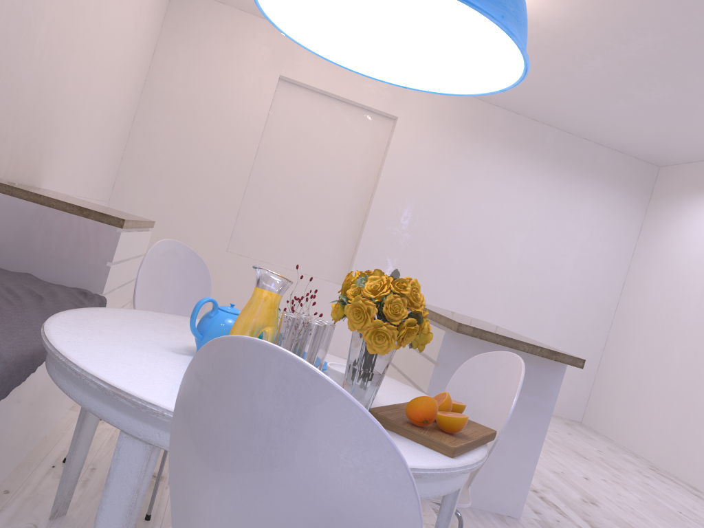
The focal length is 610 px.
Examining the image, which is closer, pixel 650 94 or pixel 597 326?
pixel 650 94

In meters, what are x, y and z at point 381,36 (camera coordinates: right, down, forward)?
(0.07, -0.55, 1.47)

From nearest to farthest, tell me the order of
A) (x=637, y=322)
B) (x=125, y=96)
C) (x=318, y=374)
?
(x=318, y=374), (x=125, y=96), (x=637, y=322)

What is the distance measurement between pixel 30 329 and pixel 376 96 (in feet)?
15.6

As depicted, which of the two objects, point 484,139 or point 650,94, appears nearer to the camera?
point 650,94

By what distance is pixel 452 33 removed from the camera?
1.42 metres

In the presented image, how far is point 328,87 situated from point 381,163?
918 mm

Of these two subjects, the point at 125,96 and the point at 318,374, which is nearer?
the point at 318,374

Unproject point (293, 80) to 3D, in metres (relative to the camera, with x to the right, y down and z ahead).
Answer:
(-0.56, -1.78, 5.91)

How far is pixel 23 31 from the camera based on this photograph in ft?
9.33

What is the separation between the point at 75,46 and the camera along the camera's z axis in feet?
11.8

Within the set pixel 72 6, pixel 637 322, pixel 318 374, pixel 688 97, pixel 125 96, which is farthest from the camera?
pixel 637 322

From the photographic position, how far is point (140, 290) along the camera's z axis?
2.19 meters

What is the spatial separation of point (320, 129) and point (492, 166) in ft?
5.97

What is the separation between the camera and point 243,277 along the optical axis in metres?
5.93

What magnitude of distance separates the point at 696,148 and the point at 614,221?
1139 mm

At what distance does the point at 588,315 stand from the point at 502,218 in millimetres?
1461

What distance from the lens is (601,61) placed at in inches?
179

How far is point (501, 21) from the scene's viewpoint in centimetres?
102

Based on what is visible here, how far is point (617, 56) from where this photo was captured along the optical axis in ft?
14.4

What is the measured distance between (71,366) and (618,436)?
6046mm

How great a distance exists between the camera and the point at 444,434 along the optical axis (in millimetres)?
1373

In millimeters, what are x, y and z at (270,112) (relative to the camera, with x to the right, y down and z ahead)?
(-803, -1495, 6011)
